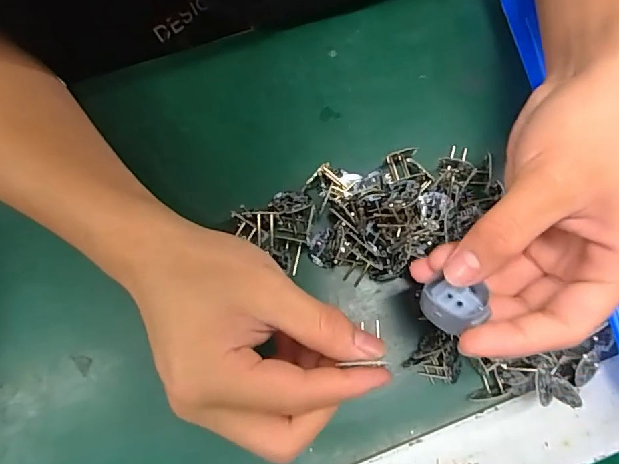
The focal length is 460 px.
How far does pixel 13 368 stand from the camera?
0.949ft

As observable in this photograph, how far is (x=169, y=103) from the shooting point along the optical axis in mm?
318

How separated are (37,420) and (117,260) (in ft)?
0.44

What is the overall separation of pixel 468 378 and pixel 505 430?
36 mm

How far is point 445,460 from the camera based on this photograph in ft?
0.86

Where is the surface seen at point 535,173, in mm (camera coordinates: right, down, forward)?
(89, -23, 173)

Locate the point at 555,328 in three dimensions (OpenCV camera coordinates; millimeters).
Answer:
(98, 38, 174)

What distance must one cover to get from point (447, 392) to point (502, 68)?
8.90 inches

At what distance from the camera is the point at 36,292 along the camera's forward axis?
0.30 metres

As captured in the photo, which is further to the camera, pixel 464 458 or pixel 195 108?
pixel 195 108

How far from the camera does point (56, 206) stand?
0.24m

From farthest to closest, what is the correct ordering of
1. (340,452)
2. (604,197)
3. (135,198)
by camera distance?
(340,452)
(135,198)
(604,197)

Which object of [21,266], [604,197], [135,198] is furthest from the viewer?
[21,266]

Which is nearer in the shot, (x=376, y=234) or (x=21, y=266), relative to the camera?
(x=376, y=234)

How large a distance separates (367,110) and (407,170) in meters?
0.05

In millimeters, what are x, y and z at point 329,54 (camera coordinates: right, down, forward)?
(15, -127, 328)

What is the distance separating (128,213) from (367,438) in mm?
184

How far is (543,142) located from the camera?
178 millimetres

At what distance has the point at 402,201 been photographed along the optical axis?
266mm

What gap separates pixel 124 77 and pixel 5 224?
12.3 cm

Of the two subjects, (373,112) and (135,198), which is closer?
(135,198)

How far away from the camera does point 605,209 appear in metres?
0.17

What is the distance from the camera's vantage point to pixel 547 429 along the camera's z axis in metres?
0.26
